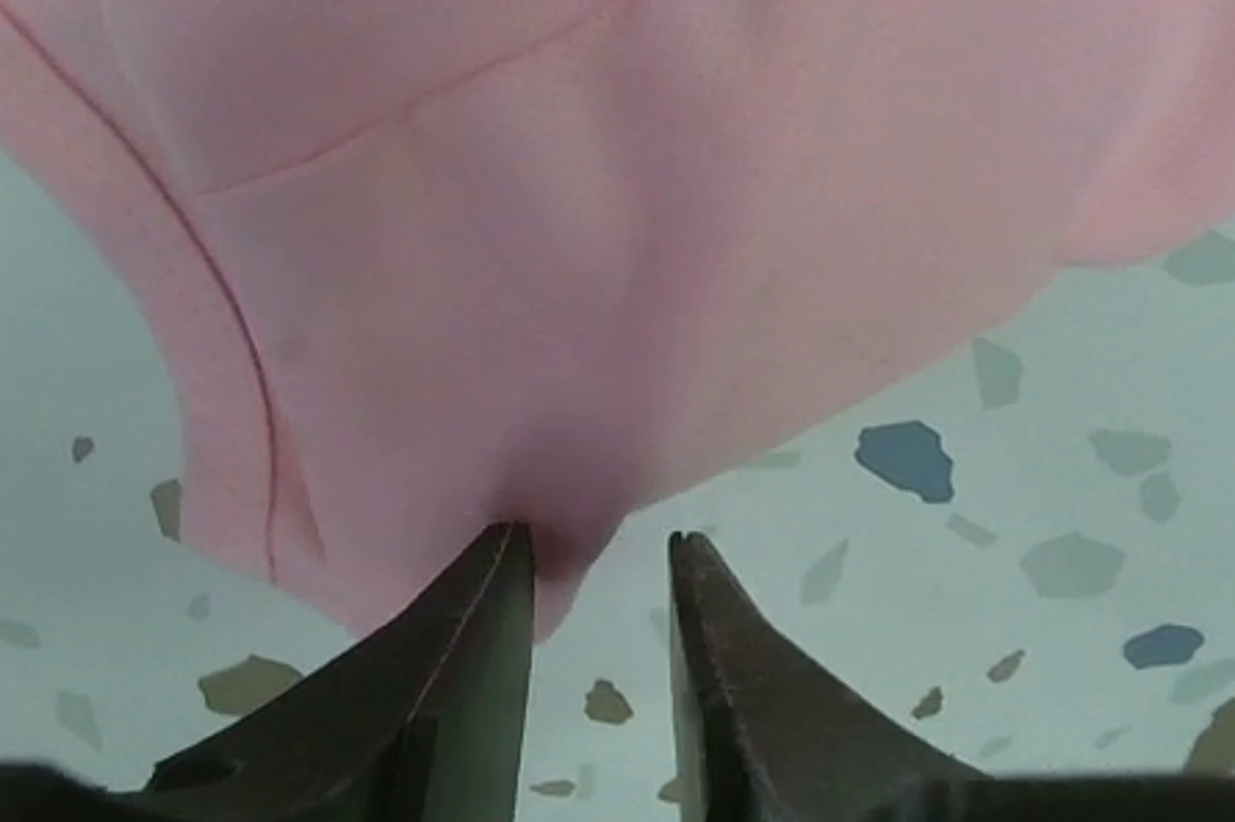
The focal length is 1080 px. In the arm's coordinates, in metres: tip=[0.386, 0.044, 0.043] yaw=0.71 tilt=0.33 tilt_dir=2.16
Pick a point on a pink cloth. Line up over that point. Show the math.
Pink cloth: at (549, 89)
Spot straight below the gripper: (597, 476)
Gap right in the image: about -0.006 m
Gap up in the image: about 0.056 m
Image right, in the arm's axes = (cos(yaw), sin(yaw)) = (cos(0.71), sin(0.71)) = (0.758, 0.652)
Image up, in the arm's axes = (-sin(yaw), cos(yaw)) = (-0.652, 0.758)
Move = gap right * image right + gap up * image up = -0.006 * (0.758, 0.652) + 0.056 * (-0.652, 0.758) = (-0.041, 0.039) m
Target = tip + move = (0.386, 0.044) + (-0.041, 0.039) = (0.345, 0.083) m
Distance to move = sqrt((-0.041)^2 + 0.039^2) = 0.057 m
Already lined up (within 0.02 m)? 0.057 >= 0.02, so no
